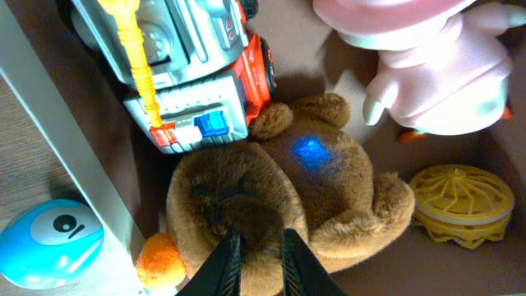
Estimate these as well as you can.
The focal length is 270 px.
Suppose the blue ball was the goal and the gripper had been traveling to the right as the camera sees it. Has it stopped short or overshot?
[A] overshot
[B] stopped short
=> [A] overshot
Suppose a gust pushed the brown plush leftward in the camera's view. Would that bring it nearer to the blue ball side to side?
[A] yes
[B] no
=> [A] yes
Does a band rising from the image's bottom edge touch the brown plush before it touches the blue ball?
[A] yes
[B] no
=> [B] no
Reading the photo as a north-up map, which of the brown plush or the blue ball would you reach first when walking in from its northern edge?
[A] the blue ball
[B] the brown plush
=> [B] the brown plush
